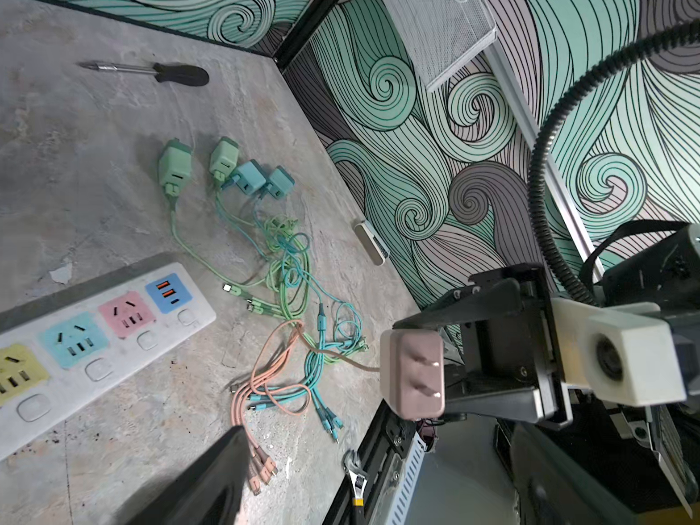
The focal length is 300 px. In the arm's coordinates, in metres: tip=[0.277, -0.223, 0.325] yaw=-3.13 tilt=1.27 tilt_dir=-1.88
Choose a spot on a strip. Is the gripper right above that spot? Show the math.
Strip: at (76, 355)
Spot straight below the gripper: (117, 494)
Error right in the picture ≈ -0.075 m
Error up in the picture ≈ 0.087 m
Picture right, in the arm's axes = (cos(yaw), sin(yaw)) = (cos(-3.13), sin(-3.13)) = (-1.000, -0.012)
Picture up, in the arm's axes = (-sin(yaw), cos(yaw)) = (0.012, -1.000)
Move = error right × picture right + error up × picture up = -0.075 × (-1.000, -0.012) + 0.087 × (0.012, -1.000) = (0.076, -0.086) m
New position = tip + move = (0.277, -0.223) + (0.076, -0.086) = (0.353, -0.309) m
Length of the move = √(0.076² + (-0.086)²) = 0.115 m
Lined up (within 0.02 m)? 0.115 ≥ 0.02, so no
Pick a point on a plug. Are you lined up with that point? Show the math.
Plug: at (411, 381)
Spot straight below the gripper: (117, 494)
Error right in the picture ≈ 0.050 m
Error up in the picture ≈ 0.034 m
Picture right, in the arm's axes = (cos(yaw), sin(yaw)) = (cos(-3.13), sin(-3.13)) = (-1.000, -0.012)
Picture up, in the arm's axes = (-sin(yaw), cos(yaw)) = (0.012, -1.000)
Move = error right × picture right + error up × picture up = 0.050 × (-1.000, -0.012) + 0.034 × (0.012, -1.000) = (-0.050, -0.035) m
New position = tip + move = (0.277, -0.223) + (-0.050, -0.035) = (0.227, -0.258) m
Length of the move = √((-0.050)² + (-0.035)²) = 0.061 m
Lined up (within 0.02 m)? 0.061 ≥ 0.02, so no
